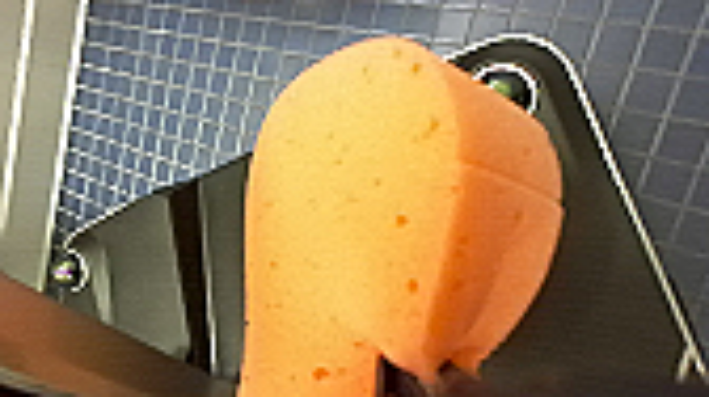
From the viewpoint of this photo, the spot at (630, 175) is 48 centimetres away.
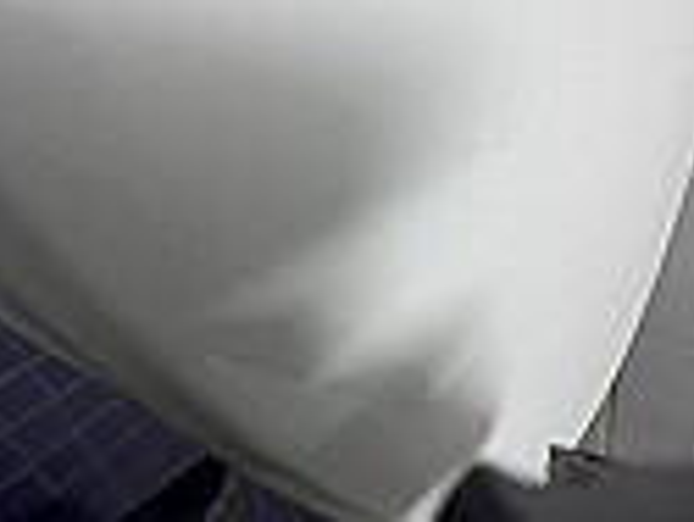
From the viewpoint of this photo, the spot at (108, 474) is 55 centimetres away.
